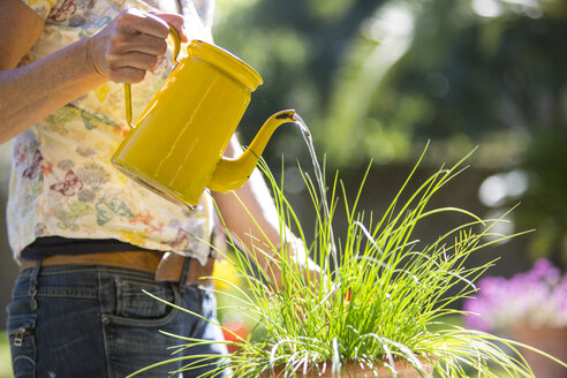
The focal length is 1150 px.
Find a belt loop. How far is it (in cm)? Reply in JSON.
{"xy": [33, 284], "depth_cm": 166.0}
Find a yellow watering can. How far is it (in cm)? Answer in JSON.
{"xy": [195, 127], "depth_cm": 148.3}
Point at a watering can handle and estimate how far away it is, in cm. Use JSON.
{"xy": [129, 85], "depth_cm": 151.3}
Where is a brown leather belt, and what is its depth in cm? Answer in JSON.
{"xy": [138, 263], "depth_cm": 171.9}
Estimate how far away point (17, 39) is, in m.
1.616
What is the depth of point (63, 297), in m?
1.645
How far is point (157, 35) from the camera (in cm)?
145.9
